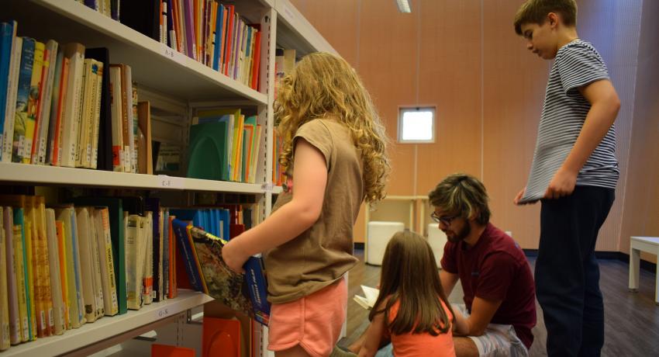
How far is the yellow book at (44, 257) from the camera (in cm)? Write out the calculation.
Edges: (38, 197), (49, 334)
True size ~ 28.9 cm
Apparent size = sqrt((49 - 38)**2 + (334 - 197)**2) = 137 px
Focal length ~ 430 px
Depth = focal length * true size / apparent size = 430 * 28.9 / 137 = 90.7 cm
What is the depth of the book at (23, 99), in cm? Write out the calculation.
Edges: (29, 37), (16, 162)
True size ~ 24.7 cm
Apparent size = sqrt((29 - 16)**2 + (162 - 37)**2) = 126 px
Depth = focal length * true size / apparent size = 430 * 24.7 / 126 = 84.3 cm
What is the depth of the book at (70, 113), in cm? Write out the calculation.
Edges: (75, 43), (67, 166)
True size ~ 27.2 cm
Apparent size = sqrt((75 - 67)**2 + (166 - 43)**2) = 123 px
Depth = focal length * true size / apparent size = 430 * 27.2 / 123 = 95.1 cm
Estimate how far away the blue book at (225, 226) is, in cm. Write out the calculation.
Edges: (225, 208), (225, 240)
True size ~ 11.3 cm
Apparent size = 240 - 208 = 32 px
Depth = focal length * true size / apparent size = 430 * 11.3 / 32 = 151.8 cm
